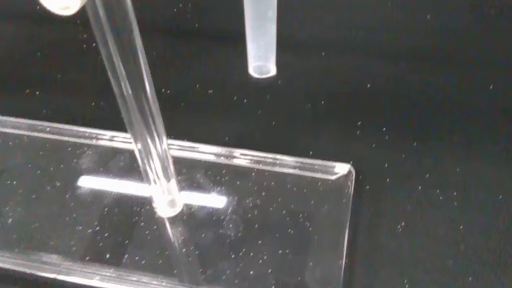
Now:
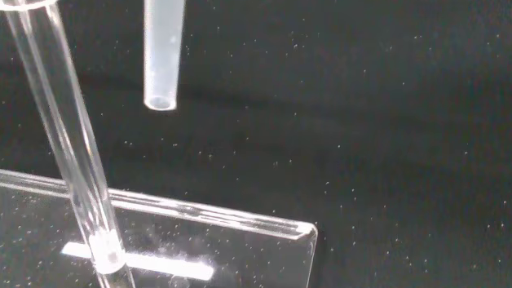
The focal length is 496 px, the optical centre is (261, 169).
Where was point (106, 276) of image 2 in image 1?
[167, 219]
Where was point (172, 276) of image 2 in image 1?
[226, 218]
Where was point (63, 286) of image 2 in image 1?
[129, 230]
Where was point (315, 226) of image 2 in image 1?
[351, 166]
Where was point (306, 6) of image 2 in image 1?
out of view
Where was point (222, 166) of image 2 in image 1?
[258, 111]
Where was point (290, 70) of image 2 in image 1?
[315, 7]
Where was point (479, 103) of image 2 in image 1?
[504, 34]
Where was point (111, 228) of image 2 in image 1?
[171, 177]
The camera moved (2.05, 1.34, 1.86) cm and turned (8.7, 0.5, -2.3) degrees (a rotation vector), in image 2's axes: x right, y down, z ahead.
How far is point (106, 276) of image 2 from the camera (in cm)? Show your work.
Same point in image 1: (167, 219)
Lens distortion: small
With the camera's turn undone = (167, 219) rotated by (-8.7, -0.5, 2.3) degrees = (156, 293)
Shift in x = 156 − 106 = 50 px
Pixels from centre = 156 − 261 = -105 px
Depth = (focal length × move right − pixels from centre × move ahead) / shift = (496 × 2.05 − (-105) × 1.86) / 50 = (1016.8 − (-195.3)) / 50 = 1212.1 / 50 = 24.2 cm
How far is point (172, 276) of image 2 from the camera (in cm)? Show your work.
Same point in image 1: (226, 218)
Lens distortion: small
With the camera's turn undone = (226, 218) rotated by (-8.7, -0.5, 2.3) degrees = (217, 294)
Shift in x = 217 − 172 = 45 px
Pixels from centre = 217 − 261 = -44 px
Depth = (focal length × move right − pixels from centre × move ahead) / shift = (496 × 2.05 − (-44) × 1.86) / 45 = (1016.8 − (-81.84)) / 45 = 1098.64 / 45 = 24.4 cm
